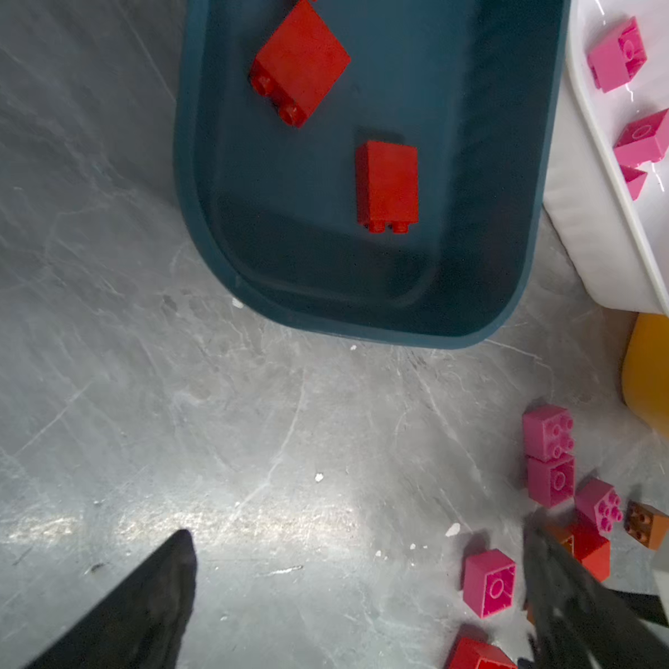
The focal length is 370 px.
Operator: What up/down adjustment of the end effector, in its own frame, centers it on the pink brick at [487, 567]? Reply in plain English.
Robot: You'd move 16.7 centimeters down.
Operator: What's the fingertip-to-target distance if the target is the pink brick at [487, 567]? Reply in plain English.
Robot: Something like 21.3 centimeters.
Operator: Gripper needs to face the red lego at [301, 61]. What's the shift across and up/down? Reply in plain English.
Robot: Shift it 3.2 centimeters left and 11.7 centimeters up.
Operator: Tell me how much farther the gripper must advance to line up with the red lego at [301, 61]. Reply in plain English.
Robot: The red lego at [301, 61]: 14.9 centimeters.
